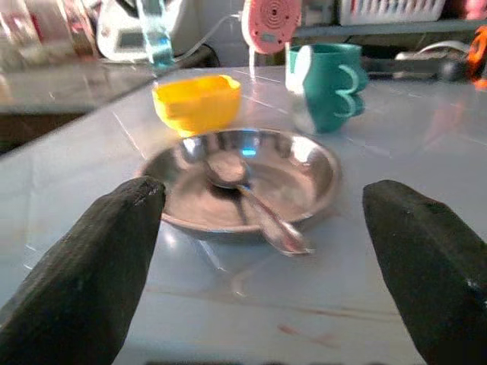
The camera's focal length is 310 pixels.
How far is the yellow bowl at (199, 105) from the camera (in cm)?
36.2
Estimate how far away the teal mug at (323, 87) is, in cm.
33.4
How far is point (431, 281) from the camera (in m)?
0.066
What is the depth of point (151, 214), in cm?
8.8
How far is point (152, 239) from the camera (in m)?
0.090
